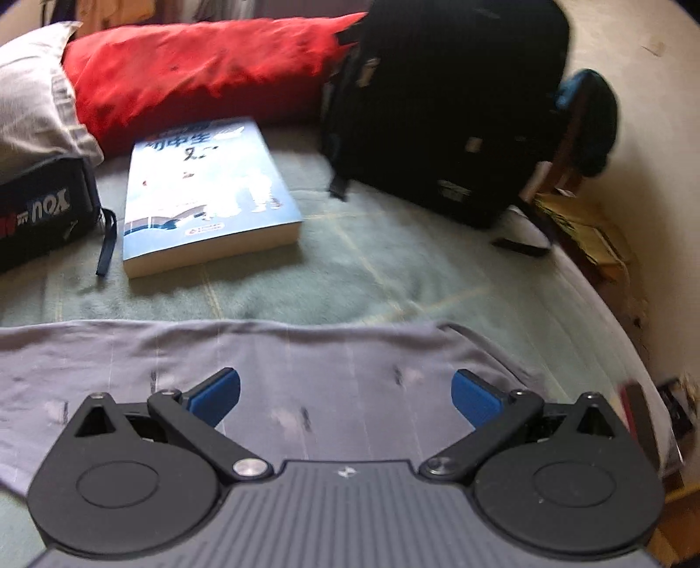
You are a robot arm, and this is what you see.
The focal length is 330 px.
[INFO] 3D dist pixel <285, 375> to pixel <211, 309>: 0.09 meters
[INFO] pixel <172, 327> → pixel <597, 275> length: 1.10 meters
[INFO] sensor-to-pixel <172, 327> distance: 0.24 meters
